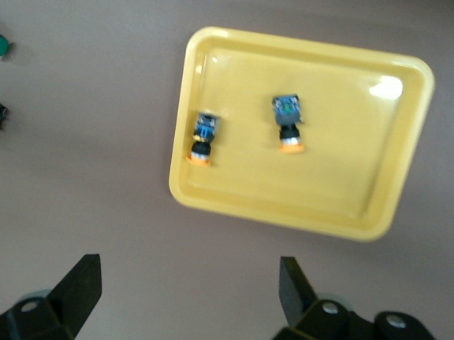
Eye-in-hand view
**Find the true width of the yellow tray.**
33.8 centimeters

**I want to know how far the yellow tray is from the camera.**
46.9 centimeters

